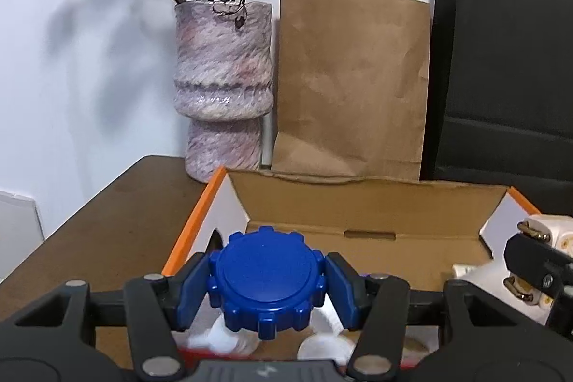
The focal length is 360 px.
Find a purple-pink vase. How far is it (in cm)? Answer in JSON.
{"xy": [222, 81], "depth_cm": 41.0}
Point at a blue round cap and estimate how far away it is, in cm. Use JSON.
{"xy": [265, 280], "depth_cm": 13.7}
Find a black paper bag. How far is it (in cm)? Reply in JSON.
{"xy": [515, 68], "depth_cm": 35.7}
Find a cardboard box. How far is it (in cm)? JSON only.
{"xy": [410, 230], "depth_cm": 37.5}
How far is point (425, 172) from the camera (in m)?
0.45
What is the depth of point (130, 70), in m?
0.56
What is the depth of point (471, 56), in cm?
36.5
